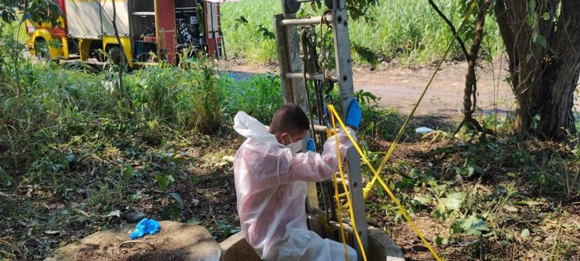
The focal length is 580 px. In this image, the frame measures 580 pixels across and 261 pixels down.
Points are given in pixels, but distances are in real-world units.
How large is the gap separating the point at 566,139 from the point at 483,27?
131cm

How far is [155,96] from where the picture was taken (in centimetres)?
654

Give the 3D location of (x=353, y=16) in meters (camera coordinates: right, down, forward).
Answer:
(0.70, -1.26, 6.40)

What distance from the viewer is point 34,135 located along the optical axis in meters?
5.62

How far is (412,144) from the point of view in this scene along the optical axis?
599 centimetres

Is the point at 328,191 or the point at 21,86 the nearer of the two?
the point at 328,191

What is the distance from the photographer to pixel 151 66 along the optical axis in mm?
7414

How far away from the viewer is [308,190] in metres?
3.71

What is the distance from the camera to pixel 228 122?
653cm

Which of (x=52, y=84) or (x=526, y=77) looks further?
(x=52, y=84)

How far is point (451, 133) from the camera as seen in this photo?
584cm

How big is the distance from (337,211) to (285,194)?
61cm

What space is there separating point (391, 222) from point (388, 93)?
5299 millimetres

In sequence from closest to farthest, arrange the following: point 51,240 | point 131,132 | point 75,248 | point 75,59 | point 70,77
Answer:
point 75,248 < point 51,240 < point 131,132 < point 70,77 < point 75,59

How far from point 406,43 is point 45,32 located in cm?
740

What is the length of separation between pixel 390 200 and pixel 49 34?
974 centimetres

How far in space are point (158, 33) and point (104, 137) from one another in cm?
429

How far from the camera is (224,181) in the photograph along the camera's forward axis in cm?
512

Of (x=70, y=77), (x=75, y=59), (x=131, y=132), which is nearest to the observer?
(x=131, y=132)

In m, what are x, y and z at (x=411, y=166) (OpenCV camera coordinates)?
(1.10, 0.32, 5.23)

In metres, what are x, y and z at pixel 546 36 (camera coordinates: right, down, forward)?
(2.28, -0.84, 5.16)

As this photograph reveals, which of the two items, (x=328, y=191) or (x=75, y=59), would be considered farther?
(x=75, y=59)

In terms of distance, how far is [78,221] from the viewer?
4.28m
